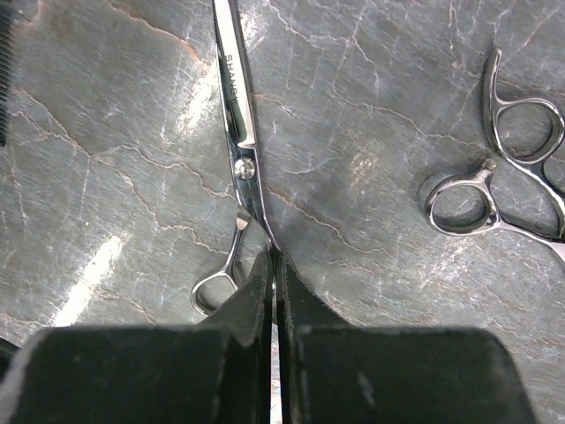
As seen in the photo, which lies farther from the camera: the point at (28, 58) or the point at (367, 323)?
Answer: point at (367, 323)
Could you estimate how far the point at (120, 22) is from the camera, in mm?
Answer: 120
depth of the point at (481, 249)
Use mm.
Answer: 144
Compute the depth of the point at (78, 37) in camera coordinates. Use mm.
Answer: 123
